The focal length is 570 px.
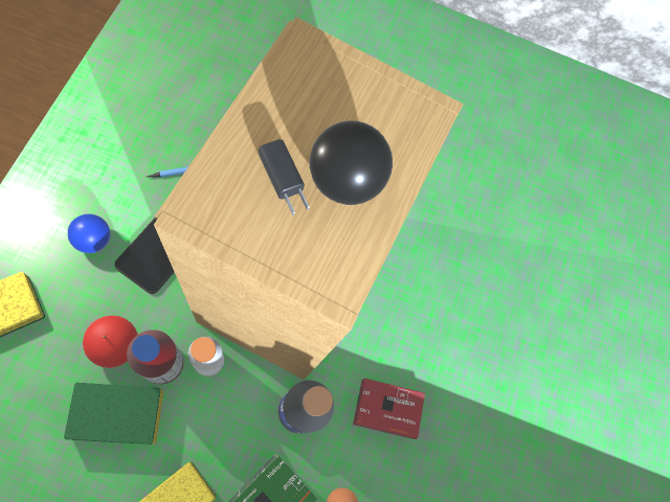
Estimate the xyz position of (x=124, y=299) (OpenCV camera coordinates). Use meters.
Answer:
(-0.305, 0.070, 0.817)

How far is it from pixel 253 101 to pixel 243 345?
1.347 ft

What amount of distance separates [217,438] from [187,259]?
14.77 inches

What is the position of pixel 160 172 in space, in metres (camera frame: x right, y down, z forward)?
(-0.270, -0.123, 0.877)

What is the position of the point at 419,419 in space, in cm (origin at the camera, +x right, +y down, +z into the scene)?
(11.9, 23.8, 79.7)

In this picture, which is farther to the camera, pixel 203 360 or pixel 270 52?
pixel 203 360

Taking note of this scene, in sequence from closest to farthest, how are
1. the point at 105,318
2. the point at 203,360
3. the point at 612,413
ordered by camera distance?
the point at 203,360
the point at 105,318
the point at 612,413

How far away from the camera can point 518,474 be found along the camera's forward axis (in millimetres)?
821

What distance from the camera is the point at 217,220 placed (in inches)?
18.00

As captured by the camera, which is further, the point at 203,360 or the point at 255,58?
the point at 255,58

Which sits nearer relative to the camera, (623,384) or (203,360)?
(203,360)

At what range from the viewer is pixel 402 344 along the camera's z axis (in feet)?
2.810

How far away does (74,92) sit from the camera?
2.981 feet

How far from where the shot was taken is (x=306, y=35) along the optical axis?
526 millimetres

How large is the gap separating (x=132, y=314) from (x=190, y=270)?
1.075 feet

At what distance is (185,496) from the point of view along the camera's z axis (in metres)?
0.718

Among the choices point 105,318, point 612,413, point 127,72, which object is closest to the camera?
point 105,318

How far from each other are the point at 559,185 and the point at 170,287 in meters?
0.674

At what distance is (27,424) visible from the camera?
74.9 cm

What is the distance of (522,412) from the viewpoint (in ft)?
2.791

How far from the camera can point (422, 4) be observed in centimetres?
106.9

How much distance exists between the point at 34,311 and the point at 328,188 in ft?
1.774

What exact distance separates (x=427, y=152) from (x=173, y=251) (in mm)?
242
